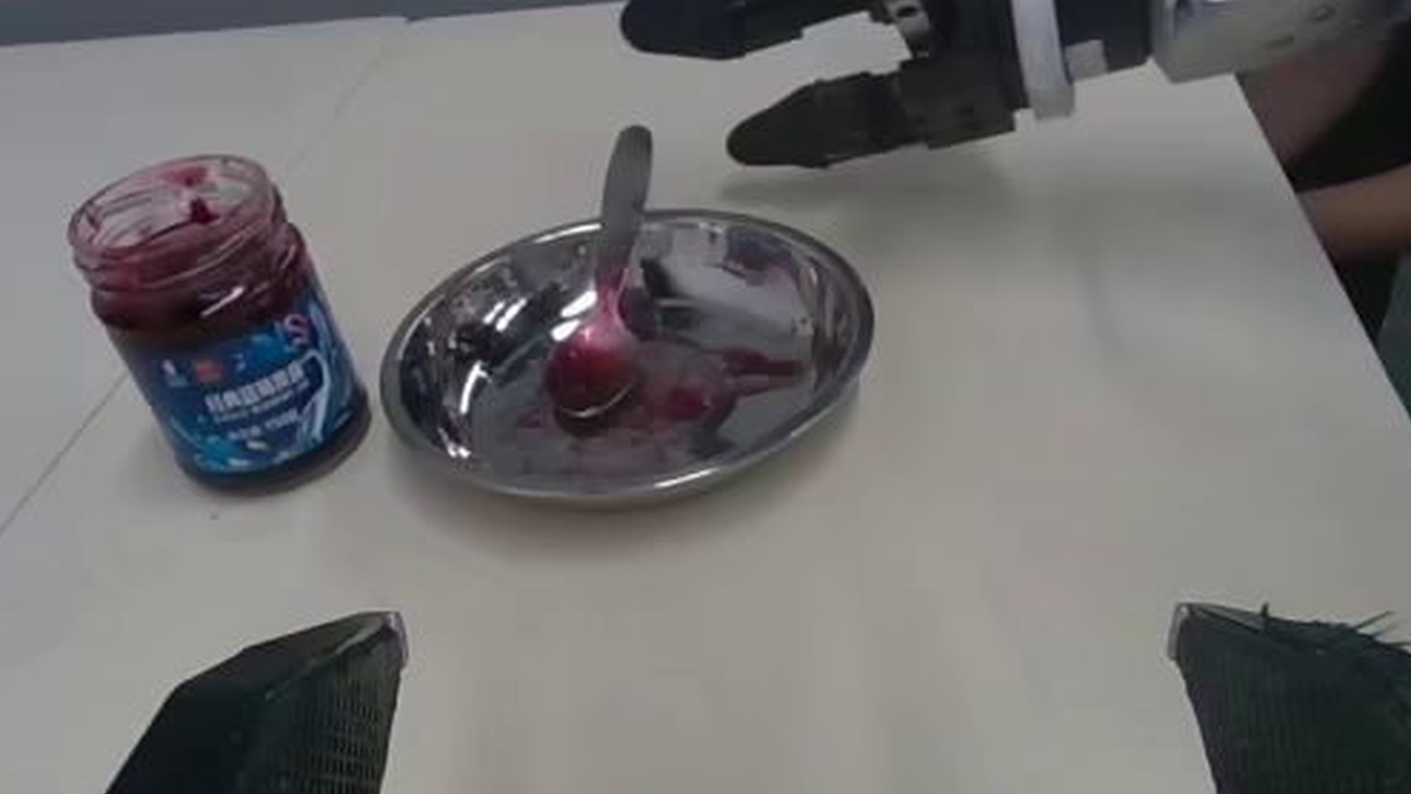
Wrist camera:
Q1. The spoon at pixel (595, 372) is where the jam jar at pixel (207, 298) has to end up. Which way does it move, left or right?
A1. Right.

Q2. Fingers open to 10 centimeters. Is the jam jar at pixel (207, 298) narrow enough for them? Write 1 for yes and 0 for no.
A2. 1

